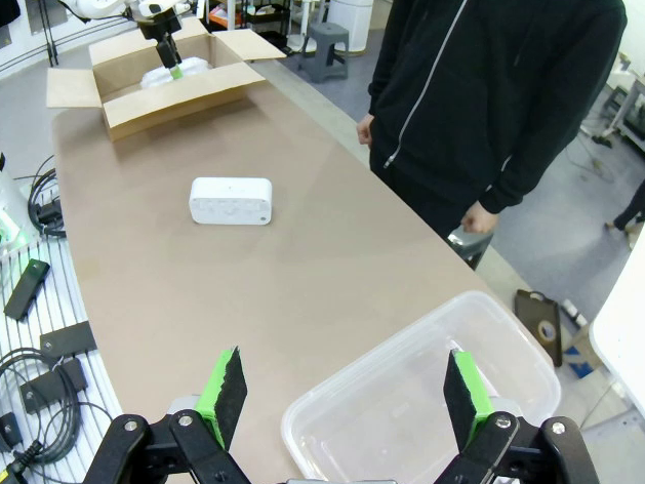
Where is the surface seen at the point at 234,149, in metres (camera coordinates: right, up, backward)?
(-0.186, 0.197, -0.757)

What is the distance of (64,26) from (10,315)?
3.863 meters

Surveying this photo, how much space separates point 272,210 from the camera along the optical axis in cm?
66.2

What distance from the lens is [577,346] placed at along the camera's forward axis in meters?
1.473

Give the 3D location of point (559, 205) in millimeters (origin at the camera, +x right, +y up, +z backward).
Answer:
(1693, 269, -2286)

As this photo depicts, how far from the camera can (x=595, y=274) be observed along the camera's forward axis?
193.3 cm

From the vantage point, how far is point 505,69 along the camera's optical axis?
22.79 inches

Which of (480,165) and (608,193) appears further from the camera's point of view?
(608,193)

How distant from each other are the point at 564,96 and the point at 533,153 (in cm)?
14.2

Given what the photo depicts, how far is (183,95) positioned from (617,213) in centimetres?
320.3

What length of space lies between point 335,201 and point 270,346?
12.13 inches

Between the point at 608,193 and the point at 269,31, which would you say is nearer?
the point at 608,193

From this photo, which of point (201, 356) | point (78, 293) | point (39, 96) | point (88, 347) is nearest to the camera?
point (201, 356)

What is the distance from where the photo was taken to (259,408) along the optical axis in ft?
1.472

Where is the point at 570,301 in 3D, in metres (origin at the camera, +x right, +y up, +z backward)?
(1.408, -0.332, -1.768)

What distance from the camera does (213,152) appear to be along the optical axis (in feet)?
2.449

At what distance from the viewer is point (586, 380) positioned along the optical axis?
1.442 m

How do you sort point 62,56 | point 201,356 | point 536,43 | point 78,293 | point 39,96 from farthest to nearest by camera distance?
1. point 62,56
2. point 39,96
3. point 78,293
4. point 536,43
5. point 201,356

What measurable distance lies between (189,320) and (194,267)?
0.310ft

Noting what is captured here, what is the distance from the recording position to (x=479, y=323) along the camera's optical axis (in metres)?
0.488

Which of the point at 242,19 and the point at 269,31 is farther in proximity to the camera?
the point at 269,31

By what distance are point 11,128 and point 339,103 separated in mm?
2573

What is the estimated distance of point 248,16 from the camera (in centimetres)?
268.9
